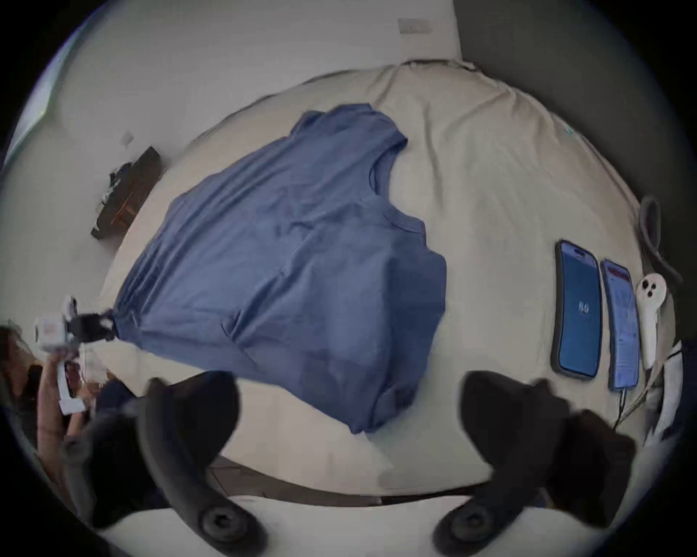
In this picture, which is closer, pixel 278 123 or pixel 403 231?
pixel 403 231

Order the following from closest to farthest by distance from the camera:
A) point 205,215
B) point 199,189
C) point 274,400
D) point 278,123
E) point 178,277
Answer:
1. point 274,400
2. point 178,277
3. point 205,215
4. point 199,189
5. point 278,123

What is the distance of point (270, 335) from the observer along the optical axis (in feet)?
0.624

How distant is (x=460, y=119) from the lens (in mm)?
289

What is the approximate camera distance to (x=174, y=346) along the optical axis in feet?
0.726

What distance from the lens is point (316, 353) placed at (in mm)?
169

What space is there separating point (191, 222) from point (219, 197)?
0.086m

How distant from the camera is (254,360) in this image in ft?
0.614

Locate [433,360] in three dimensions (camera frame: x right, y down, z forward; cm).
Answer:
(7.1, 6.8, 15.4)

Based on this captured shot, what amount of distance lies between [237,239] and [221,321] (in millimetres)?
125

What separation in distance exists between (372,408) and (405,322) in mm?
71

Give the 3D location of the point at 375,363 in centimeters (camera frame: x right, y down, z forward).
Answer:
(2.0, 6.0, 13.8)

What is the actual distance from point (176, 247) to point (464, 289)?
498 millimetres

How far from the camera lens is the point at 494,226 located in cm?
18.7

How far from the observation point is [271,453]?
149mm

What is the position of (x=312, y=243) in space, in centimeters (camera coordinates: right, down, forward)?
(-4.0, -3.9, 22.1)

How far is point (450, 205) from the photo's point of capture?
0.212 meters

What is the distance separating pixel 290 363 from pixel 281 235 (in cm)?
15.5

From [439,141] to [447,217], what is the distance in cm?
17.3

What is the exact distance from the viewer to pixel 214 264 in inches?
10.53

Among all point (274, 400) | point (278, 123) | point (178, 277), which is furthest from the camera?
point (278, 123)

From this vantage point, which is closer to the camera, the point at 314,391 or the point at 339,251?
the point at 314,391
